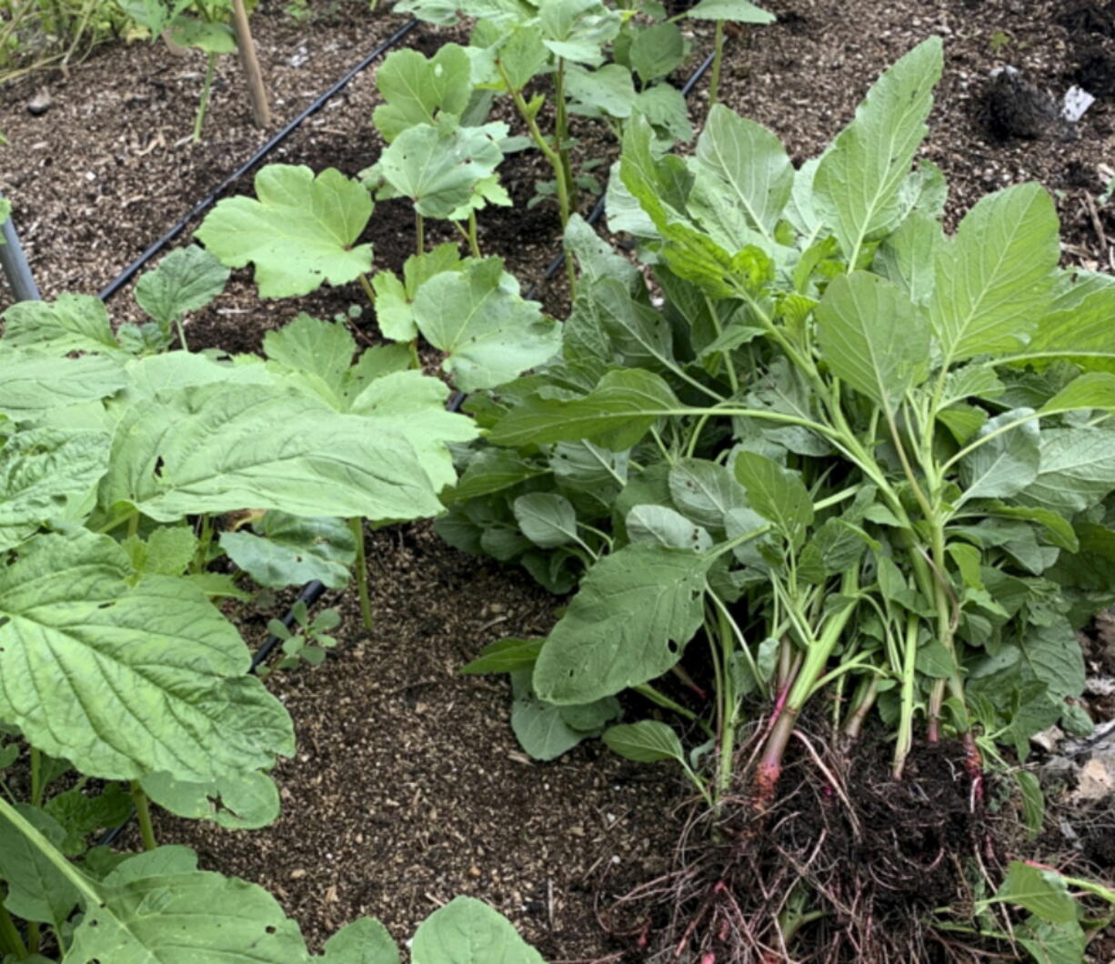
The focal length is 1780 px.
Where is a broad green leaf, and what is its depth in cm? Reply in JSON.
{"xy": [261, 458], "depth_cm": 104.1}
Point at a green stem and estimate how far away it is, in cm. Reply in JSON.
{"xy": [361, 571], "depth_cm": 144.4}
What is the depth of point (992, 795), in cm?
129.2
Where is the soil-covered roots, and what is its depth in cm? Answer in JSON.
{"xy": [819, 865], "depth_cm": 124.3}
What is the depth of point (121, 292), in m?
1.830
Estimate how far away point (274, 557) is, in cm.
124.5
